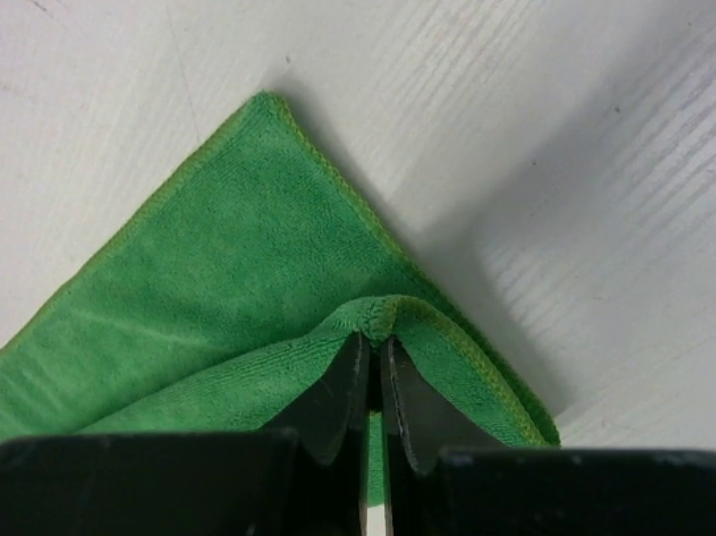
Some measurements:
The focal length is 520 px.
direct distance the surface at (x=206, y=66)–the surface at (x=599, y=384): 17.0 centimetres
the surface at (x=571, y=83) vs the surface at (x=126, y=189) nearer: the surface at (x=571, y=83)
more distant: the surface at (x=251, y=337) or the surface at (x=599, y=384): the surface at (x=251, y=337)
spatial distance the surface at (x=591, y=308) to the surface at (x=571, y=83): 7.0 centimetres
the surface at (x=206, y=66) depth: 17.4 centimetres
depth of the surface at (x=663, y=289): 15.4 centimetres
camera-to-surface at (x=591, y=308) distance: 16.4 centimetres
straight-line distance the surface at (x=251, y=337) to the surface at (x=126, y=189): 7.6 centimetres
